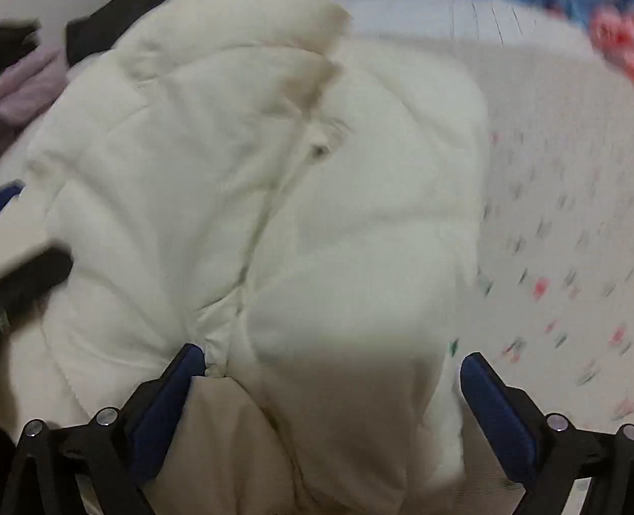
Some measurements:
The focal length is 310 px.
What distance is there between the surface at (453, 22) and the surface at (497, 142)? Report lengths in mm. 463 mm
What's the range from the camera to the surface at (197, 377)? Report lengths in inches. 3.8 in
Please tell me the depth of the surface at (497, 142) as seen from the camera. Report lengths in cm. 22.4 cm
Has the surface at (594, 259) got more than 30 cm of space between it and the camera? No
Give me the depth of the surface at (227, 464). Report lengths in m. 0.079 m
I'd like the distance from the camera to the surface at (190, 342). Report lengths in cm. 10.9 cm
